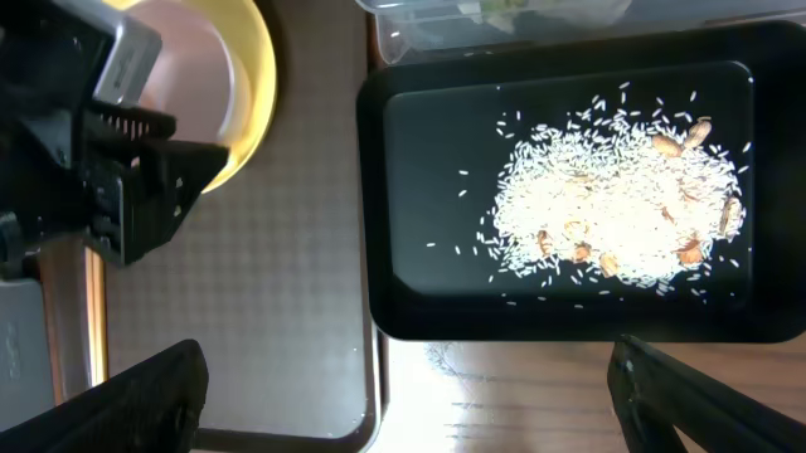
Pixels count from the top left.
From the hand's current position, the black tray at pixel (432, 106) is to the right.
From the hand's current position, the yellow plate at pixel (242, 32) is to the left.
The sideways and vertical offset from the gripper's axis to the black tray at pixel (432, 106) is 23 mm to the right and 25 mm up.
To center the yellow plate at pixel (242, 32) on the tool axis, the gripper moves 122 mm to the left and 77 mm up.
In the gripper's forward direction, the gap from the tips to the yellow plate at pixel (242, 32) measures 272 mm.
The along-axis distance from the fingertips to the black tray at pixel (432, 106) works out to 240 mm.
